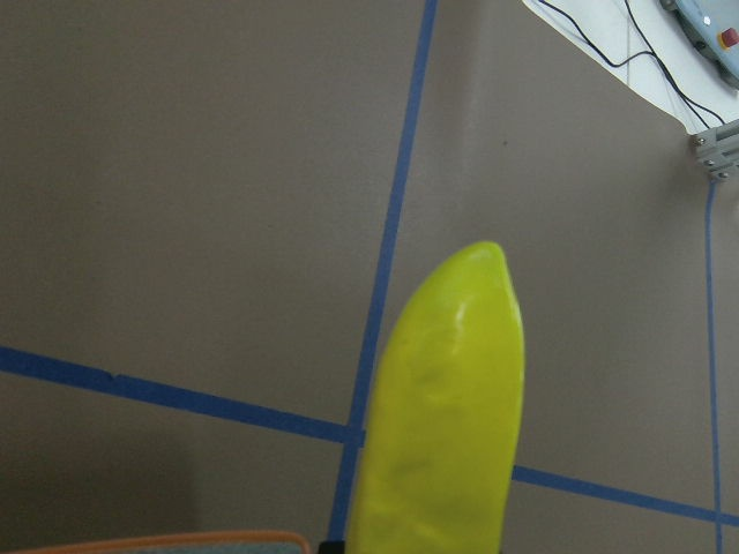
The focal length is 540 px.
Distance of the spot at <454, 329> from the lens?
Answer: 0.137 meters
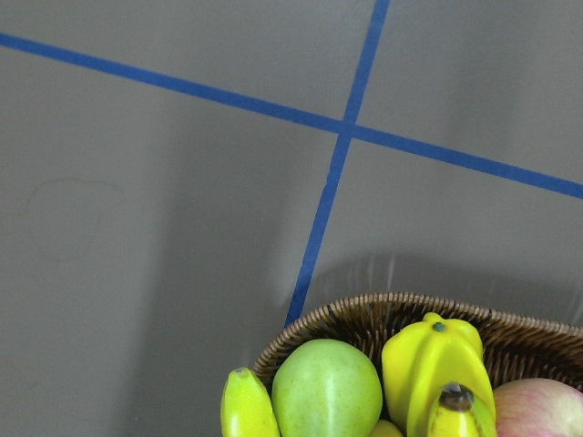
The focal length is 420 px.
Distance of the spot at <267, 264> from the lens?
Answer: 0.312 meters
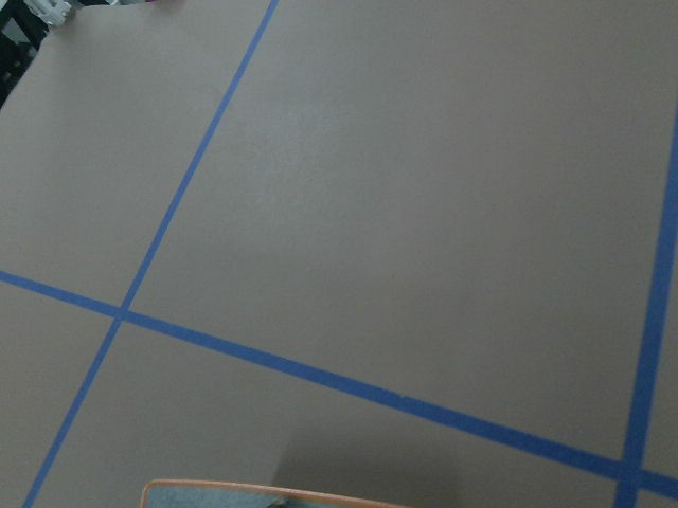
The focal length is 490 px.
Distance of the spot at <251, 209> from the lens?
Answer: 0.439 meters
